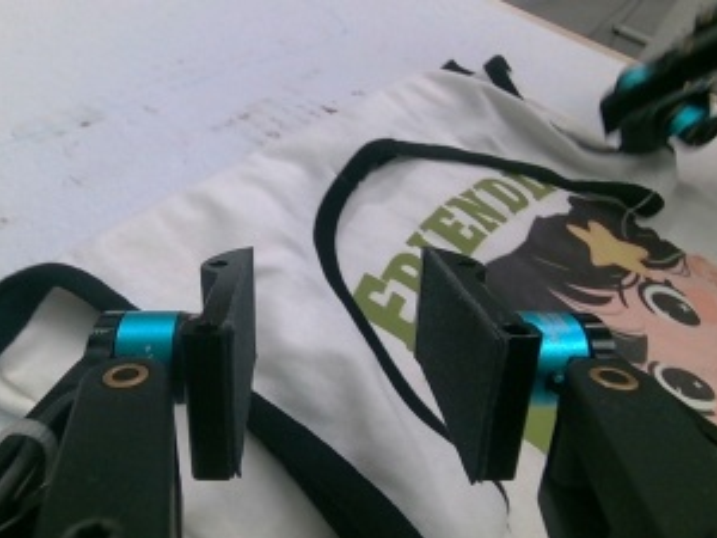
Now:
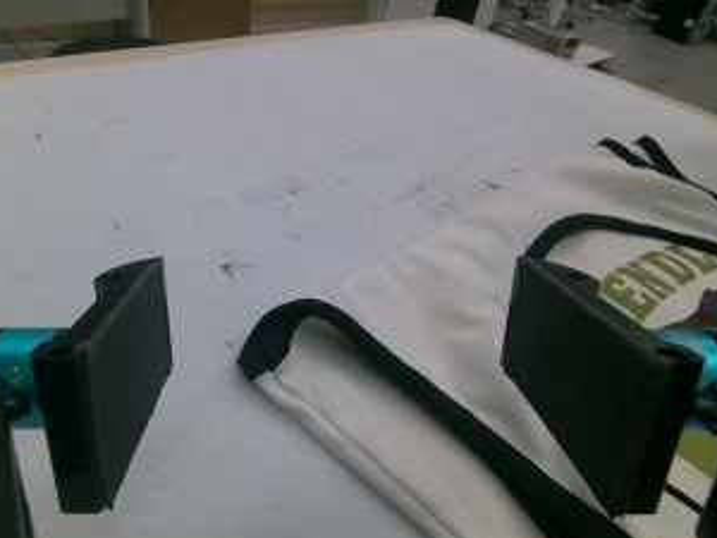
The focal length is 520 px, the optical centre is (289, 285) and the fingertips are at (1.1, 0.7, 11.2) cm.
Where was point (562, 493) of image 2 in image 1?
[344, 467]
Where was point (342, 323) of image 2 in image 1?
[88, 291]
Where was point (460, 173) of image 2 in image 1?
[295, 96]
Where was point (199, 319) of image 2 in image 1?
out of view
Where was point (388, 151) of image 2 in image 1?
[214, 73]
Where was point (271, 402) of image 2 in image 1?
out of view
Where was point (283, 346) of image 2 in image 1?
[12, 330]
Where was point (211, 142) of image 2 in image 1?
out of view
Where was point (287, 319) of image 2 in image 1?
[21, 292]
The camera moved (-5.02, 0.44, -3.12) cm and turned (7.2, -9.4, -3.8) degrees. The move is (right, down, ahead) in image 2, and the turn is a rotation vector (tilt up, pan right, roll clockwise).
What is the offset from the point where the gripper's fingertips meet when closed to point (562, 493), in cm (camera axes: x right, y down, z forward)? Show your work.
Match in image 1: (344, 467)
Lens distortion: small
With the camera's turn undone = (344, 467) rotated by (-7.2, 9.4, 3.8) degrees = (423, 558)
Parallax in x = 423 - 562 = -139 px
Pixels from centre = 423 - 289 = 134 px
Depth = (focal length * move right - pixels from centre * move ahead) / parallax = (520 * (-5.02) - 134 * (-3.12)) / (-139) = (-2610.4 - (-418.08)) / (-139) = -2192.32 / (-139) = 15.8 cm
Right of the camera = (x - centre x) * depth / focal length = (562 - 289) * 15.8 / 520 = 8.3 cm
Down from the camera = (y - centre y) * depth / focal length = (493 - 285) * 15.8 / 520 = 6.3 cm
From the fingertips = (right, down, depth) - fingertips = (8.3, 6.3, 15.8) - (1.1, 0.7, 11.2) = (7.2, 5.6, 4.6) cm
If I closed now, would that point be between the fingertips? no
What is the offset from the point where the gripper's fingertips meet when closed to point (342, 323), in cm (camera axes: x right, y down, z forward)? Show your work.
Match in image 1: (88, 291)
Lens distortion: small
With the camera's turn undone = (88, 291) rotated by (-7.2, 9.4, 3.8) degrees = (178, 345)
Parallax in x = 178 - 342 = -164 px
Pixels from centre = 178 - 289 = -111 px
Depth = (focal length * move right - pixels from centre * move ahead) / parallax = (520 * (-5.02) - (-111) * (-3.12)) / (-164) = (-2610.4 - 346.32) / (-164) = -2956.72 / (-164) = 18.0 cm
Right of the camera = (x - centre x) * depth / focal length = (342 - 289) * 18.0 / 520 = 1.8 cm
Down from the camera = (y - centre y) * depth / focal length = (323 - 285) * 18.0 / 520 = 1.3 cm
From the fingertips = (right, down, depth) - fingertips = (1.8, 1.3, 18.0) - (1.1, 0.7, 11.2) = (0.7, 0.6, 6.8) cm
If I closed now, would that point be between the fingertips? no
